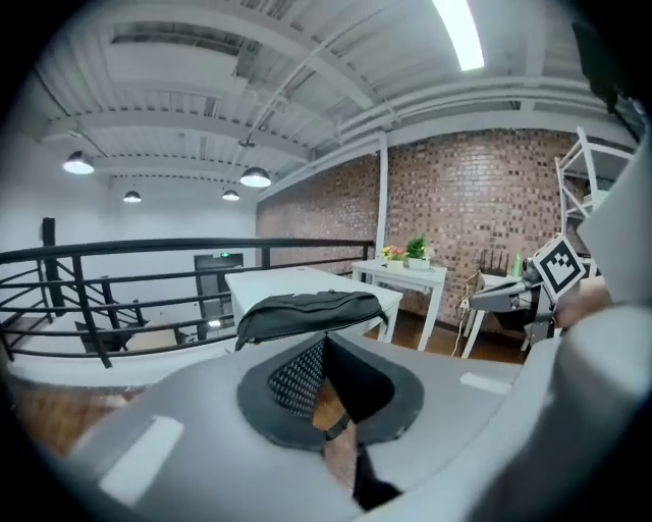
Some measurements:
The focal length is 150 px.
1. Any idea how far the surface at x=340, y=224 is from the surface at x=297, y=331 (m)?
2.54 metres.
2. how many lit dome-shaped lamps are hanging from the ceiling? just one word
four
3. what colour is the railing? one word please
black
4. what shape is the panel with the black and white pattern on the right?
a square, tilted like a diamond
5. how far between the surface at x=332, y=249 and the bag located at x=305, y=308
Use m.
2.56 metres.
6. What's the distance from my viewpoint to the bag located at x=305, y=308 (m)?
0.38 metres.
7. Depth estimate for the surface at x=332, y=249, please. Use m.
2.92 metres.
